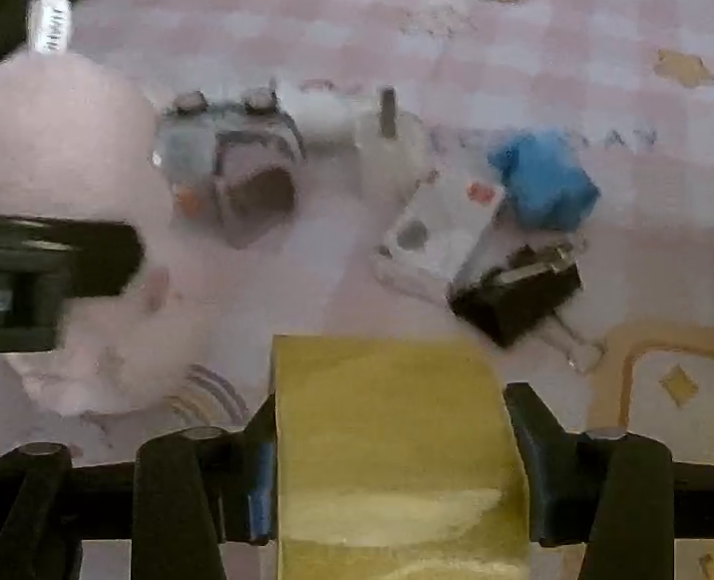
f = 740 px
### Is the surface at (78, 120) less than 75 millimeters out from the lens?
No.

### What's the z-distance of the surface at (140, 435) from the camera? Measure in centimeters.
Around 24 centimeters.

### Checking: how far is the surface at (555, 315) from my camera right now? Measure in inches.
10 inches from the camera.

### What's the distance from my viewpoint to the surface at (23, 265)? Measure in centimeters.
12 centimeters or so.

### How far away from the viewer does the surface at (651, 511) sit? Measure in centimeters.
Somewhere near 7 centimeters.

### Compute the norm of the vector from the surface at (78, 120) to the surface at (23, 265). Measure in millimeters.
Around 74 millimeters.

